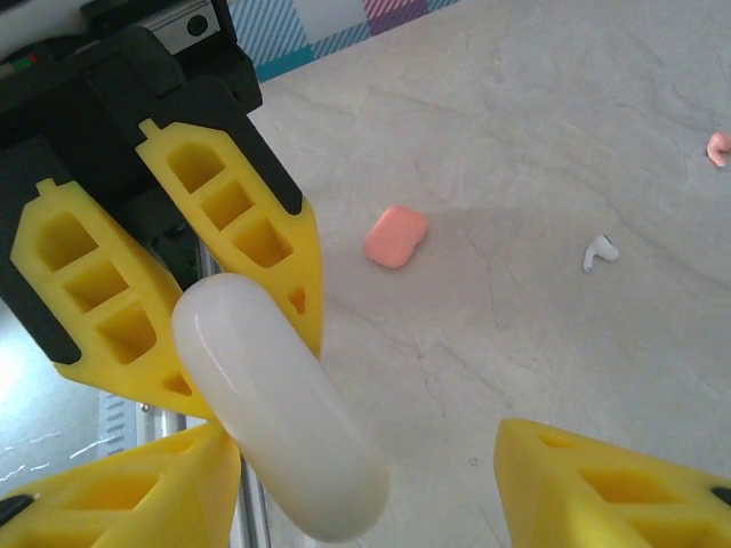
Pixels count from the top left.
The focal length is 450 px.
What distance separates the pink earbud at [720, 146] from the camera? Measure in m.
0.38 m
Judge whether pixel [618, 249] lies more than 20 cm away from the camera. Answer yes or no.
yes
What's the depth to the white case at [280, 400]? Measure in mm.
81 mm
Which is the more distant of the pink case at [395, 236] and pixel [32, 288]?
the pink case at [395, 236]
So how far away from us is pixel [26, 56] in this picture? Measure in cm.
11 cm
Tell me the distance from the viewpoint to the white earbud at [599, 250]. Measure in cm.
37 cm
